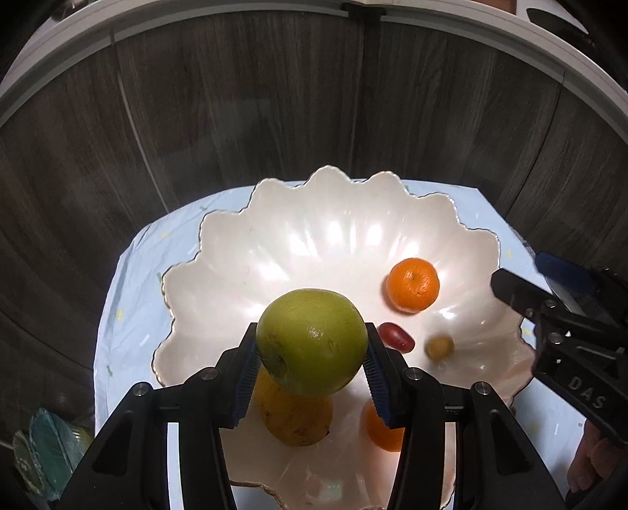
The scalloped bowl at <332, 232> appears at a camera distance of 9.3 inches.
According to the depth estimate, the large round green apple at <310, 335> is 3.2 inches from the camera.
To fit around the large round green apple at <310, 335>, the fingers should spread 1.7 inches.
